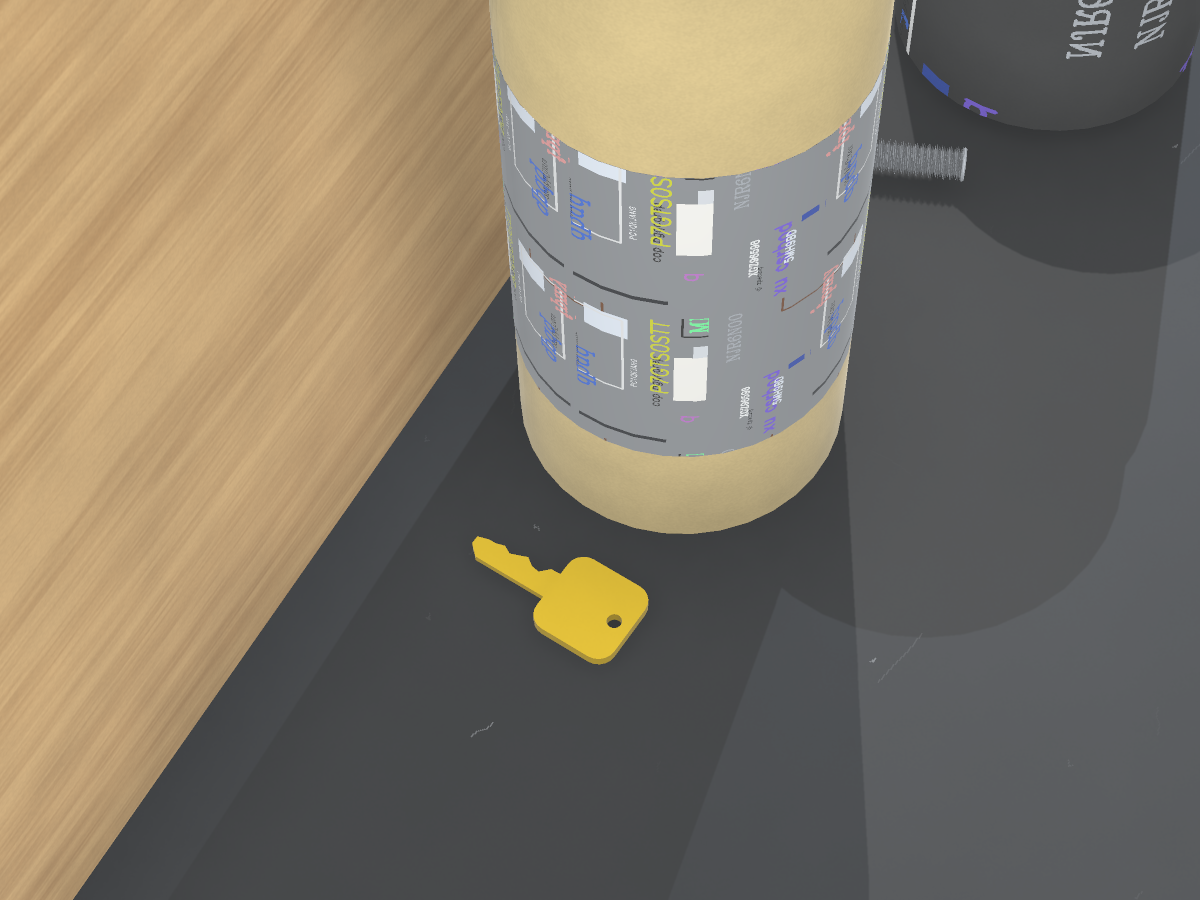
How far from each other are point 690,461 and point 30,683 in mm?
178

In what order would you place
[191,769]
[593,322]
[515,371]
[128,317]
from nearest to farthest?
[128,317]
[593,322]
[191,769]
[515,371]

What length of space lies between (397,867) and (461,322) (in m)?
0.15

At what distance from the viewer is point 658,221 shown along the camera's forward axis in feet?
1.80

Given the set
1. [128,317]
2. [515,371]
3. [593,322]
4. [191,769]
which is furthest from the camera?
[515,371]

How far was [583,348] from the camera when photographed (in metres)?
0.61

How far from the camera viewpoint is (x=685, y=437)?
0.63 metres

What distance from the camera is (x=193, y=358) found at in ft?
1.80

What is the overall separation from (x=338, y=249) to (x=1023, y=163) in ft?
0.76

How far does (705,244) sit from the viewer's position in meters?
0.56

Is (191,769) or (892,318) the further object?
(892,318)

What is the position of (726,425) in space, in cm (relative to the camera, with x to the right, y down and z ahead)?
(3.1, -0.6, 62.3)

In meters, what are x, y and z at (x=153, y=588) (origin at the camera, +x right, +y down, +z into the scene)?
(-0.103, 0.032, 0.582)

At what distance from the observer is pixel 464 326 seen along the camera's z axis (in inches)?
27.39

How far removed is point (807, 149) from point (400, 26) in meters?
0.10

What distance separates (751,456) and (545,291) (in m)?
0.08

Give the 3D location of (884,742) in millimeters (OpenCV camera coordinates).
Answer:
(72, 74, 636)

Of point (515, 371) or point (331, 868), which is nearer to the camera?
point (331, 868)

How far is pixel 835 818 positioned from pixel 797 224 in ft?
0.51

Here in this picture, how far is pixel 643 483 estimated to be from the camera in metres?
0.65

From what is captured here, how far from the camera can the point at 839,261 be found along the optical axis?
1.941 feet

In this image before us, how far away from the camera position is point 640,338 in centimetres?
59.0

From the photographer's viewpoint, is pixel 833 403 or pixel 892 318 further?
pixel 892 318
